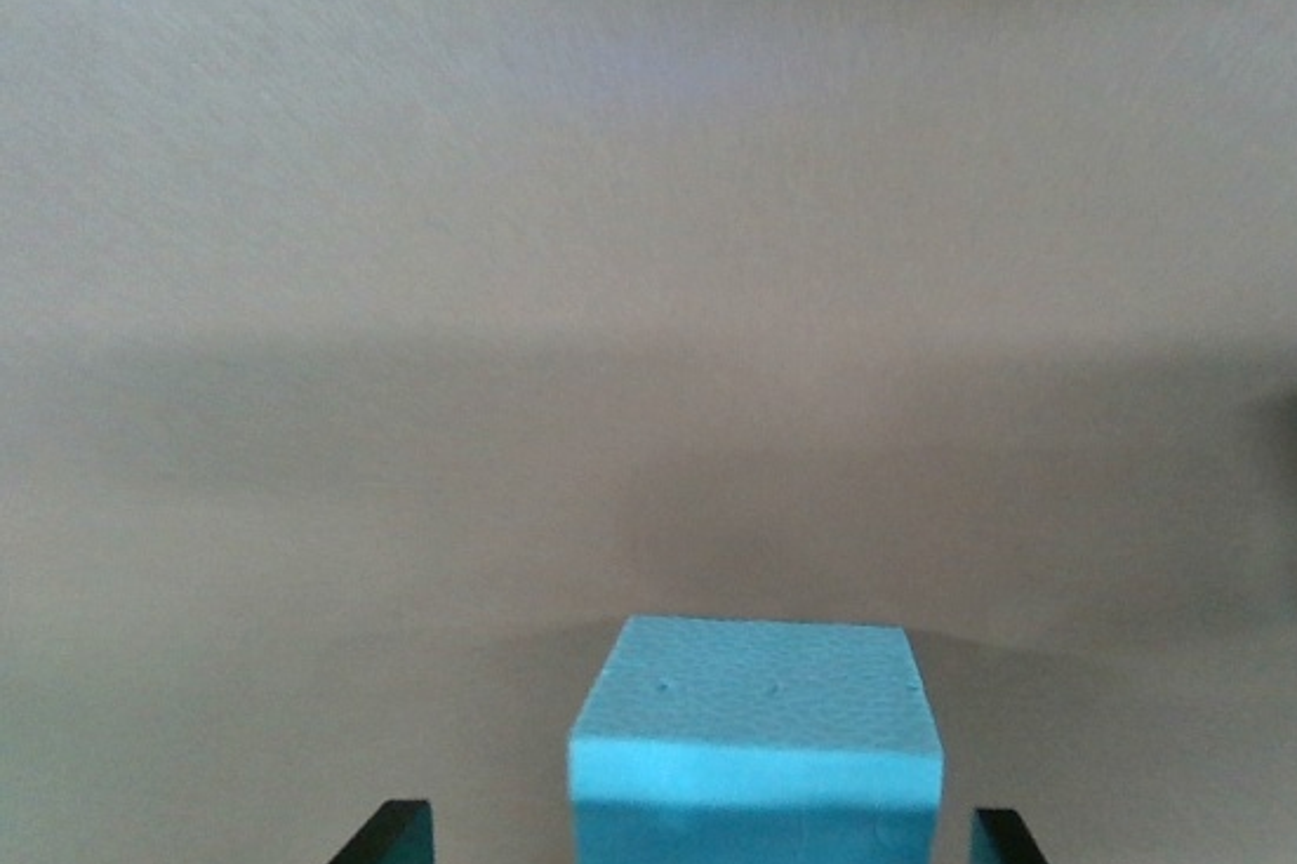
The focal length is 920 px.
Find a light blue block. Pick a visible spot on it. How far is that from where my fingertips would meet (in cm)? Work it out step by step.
Where the fingertips would meet: at (703, 854), depth ≈ 16.4 cm
Light blue block: at (754, 829), depth ≈ 14.2 cm
Forward = object depth - fingertip depth = 14.2 - 16.4 = -2.2 cm
Right of the fingertips ≈ 0.9 cm
Down from the fingertips ≈ -1.2 cm
Straight-line distance = √(forward² + right² + down²) = √((-2.2)² + 0.9² + (-1.2)²) = 2.7 cm
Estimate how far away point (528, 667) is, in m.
0.206
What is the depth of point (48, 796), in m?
0.226
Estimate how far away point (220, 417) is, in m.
0.188
